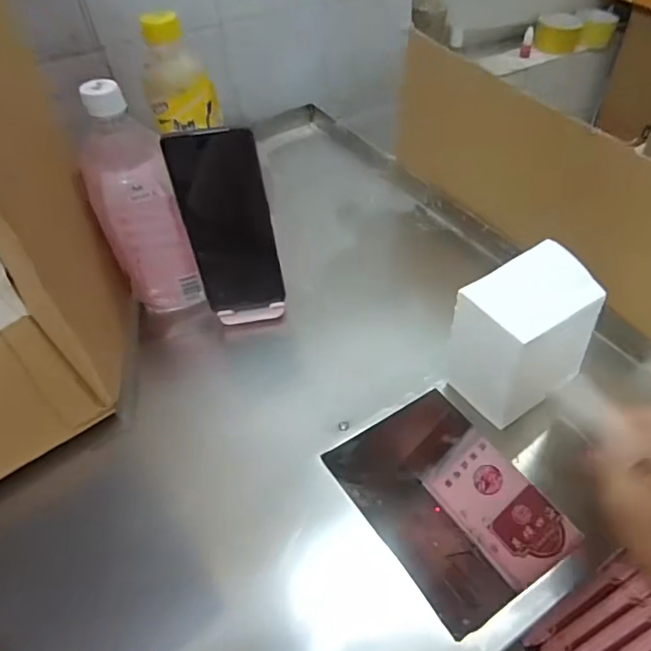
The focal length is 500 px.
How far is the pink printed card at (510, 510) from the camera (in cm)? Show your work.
Edges: (443, 457), (553, 567)
Actual size across the line of sight ≈ 16.4 cm
Apparent size = √((553 - 443)² + (567 - 457)²) = 156 px
Depth = focal length × actual size / apparent size = 500 × 16.4 / 156 = 52.6 cm
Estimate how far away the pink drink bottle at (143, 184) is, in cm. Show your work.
Edges: (95, 79), (168, 314)
Actual size across the line of sight ≈ 23.0 cm
Apparent size = √((168 - 95)² + (314 - 79)²) = 246 px
Depth = focal length × actual size / apparent size = 500 × 23.0 / 246 = 46.7 cm
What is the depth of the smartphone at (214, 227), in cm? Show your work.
Edges: (205, 130), (247, 325)
Actual size across the line of sight ≈ 18.3 cm
Apparent size = √((247 - 205)² + (325 - 130)²) = 199 px
Depth = focal length × actual size / apparent size = 500 × 18.3 / 199 = 46.0 cm
